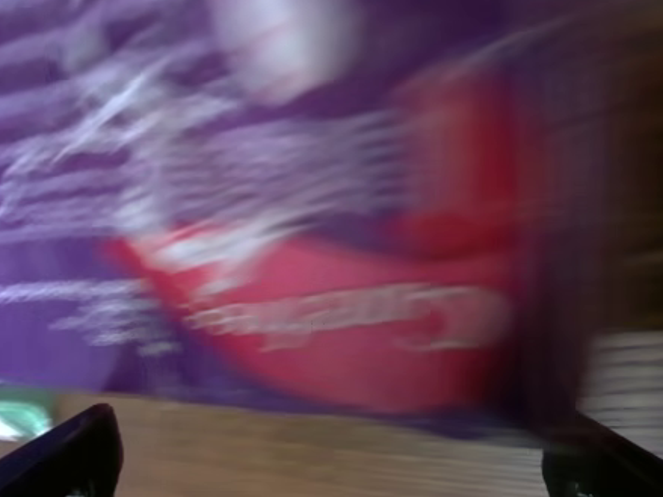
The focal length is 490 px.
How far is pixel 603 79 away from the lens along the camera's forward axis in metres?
0.09

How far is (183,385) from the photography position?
0.08m

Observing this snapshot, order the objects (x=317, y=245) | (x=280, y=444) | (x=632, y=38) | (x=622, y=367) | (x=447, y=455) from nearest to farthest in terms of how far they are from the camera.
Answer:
(x=317, y=245) → (x=632, y=38) → (x=622, y=367) → (x=447, y=455) → (x=280, y=444)

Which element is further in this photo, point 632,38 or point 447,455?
point 447,455

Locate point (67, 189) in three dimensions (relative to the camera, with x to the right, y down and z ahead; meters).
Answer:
(-0.039, -0.009, 0.072)

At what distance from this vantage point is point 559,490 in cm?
8.8

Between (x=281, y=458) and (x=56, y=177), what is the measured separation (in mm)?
129

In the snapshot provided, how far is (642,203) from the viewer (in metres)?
0.09

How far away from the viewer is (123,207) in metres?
0.07

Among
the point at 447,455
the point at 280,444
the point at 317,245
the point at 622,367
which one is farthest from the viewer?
the point at 280,444

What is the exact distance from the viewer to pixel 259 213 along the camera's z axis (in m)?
0.06

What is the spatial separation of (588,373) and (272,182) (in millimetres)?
91

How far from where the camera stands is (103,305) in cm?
7.8

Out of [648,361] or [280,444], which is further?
[280,444]

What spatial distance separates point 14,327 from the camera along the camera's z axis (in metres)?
0.09

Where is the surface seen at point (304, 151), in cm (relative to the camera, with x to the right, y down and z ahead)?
(-0.3, -1.2, 5.9)

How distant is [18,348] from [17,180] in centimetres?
3.4

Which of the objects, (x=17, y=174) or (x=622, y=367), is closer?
(x=17, y=174)

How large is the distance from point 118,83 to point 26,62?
15mm

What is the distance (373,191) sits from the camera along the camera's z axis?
0.06 m

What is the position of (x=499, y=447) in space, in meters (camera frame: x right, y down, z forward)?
(0.045, 0.053, 0.129)

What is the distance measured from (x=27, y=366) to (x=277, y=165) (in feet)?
0.22
